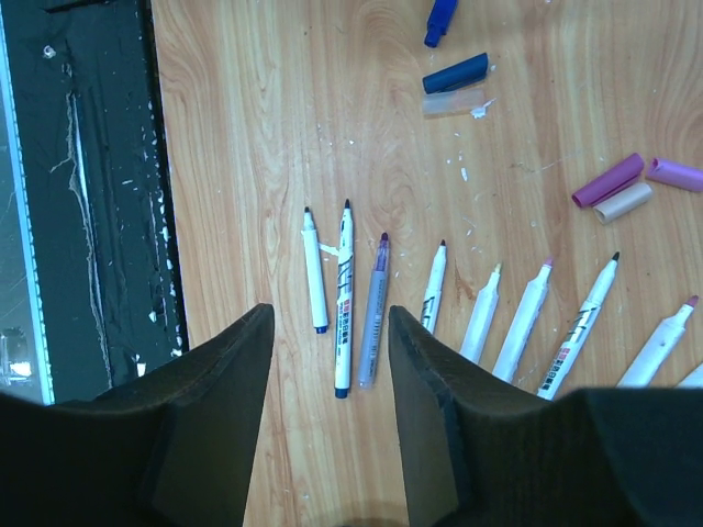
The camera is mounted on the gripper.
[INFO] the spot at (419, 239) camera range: 28.6 centimetres.
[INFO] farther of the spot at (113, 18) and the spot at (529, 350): The spot at (113, 18).
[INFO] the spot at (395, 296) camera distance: 29.0 centimetres.
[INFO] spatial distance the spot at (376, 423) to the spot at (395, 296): 8.9 centimetres.
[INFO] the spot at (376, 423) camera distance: 29.6 centimetres.
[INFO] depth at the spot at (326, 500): 30.4 centimetres.
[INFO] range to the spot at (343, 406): 30.0 centimetres.
